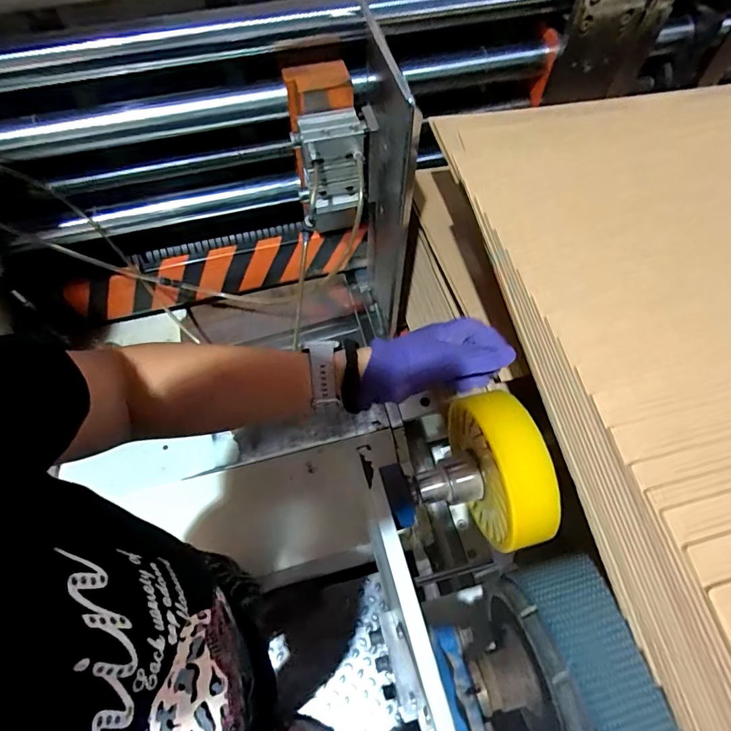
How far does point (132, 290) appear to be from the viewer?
0.942 metres

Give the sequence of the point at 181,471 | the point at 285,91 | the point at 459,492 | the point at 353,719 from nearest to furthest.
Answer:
the point at 459,492 < the point at 285,91 < the point at 181,471 < the point at 353,719

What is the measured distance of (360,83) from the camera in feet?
2.426

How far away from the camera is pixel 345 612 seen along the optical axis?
1243mm

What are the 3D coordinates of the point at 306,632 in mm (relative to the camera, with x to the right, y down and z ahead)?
(-154, 698, 1222)

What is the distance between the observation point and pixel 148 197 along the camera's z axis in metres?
0.839

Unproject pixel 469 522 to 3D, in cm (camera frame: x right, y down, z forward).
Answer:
(20.3, 30.8, 92.1)

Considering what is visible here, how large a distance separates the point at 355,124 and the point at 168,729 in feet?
2.438

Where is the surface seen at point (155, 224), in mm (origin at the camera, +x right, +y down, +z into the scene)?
(-391, -262, 873)

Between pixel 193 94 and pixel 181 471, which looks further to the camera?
pixel 181 471

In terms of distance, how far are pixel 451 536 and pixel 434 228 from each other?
59.0 cm

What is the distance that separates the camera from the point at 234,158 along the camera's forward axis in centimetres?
80.7

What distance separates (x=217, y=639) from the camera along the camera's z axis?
0.855 ft

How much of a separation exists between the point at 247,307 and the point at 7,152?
512 millimetres

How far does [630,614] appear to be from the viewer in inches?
14.51

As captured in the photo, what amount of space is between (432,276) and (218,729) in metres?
0.756

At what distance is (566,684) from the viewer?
36.4 cm

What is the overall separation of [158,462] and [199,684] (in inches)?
28.36

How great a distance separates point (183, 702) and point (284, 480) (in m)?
0.691

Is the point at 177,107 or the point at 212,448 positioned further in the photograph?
the point at 212,448

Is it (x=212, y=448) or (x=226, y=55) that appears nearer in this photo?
(x=226, y=55)

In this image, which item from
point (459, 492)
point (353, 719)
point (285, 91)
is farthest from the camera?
point (353, 719)

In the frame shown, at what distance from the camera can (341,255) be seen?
104.4cm
